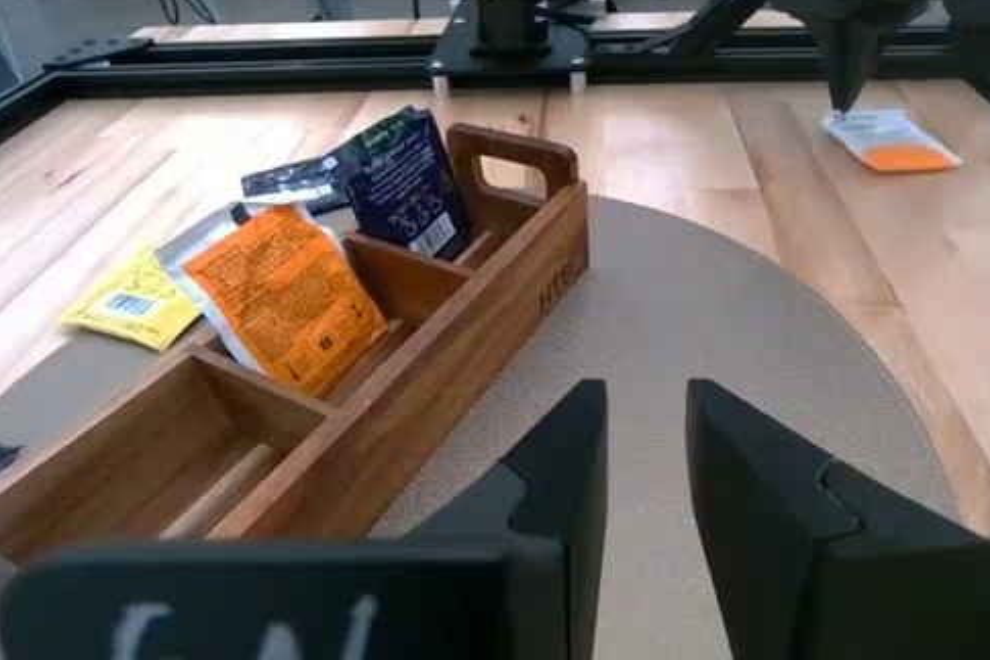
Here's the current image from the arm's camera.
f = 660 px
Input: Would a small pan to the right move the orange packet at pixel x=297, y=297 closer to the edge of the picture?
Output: Yes.
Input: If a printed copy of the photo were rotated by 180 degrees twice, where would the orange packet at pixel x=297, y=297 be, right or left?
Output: Left.
